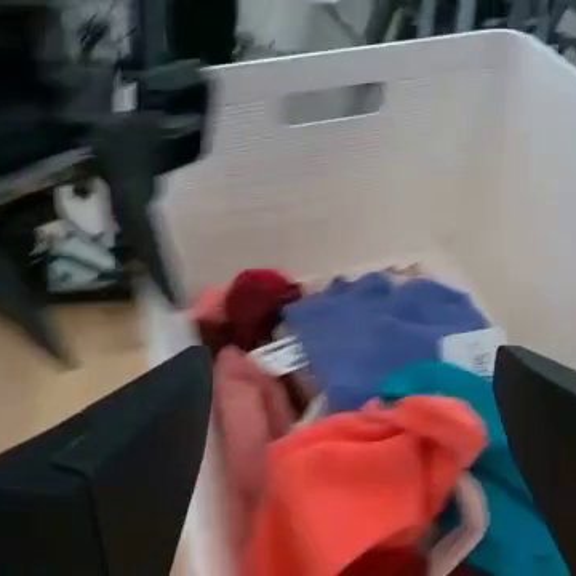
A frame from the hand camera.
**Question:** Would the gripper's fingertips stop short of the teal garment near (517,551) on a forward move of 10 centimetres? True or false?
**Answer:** False.

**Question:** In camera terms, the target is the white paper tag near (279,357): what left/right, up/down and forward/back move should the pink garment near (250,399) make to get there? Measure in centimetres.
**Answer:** Right 1.5 centimetres, then up 2.1 centimetres, then forward 2.0 centimetres.

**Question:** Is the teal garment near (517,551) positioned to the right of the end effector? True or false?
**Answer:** True.

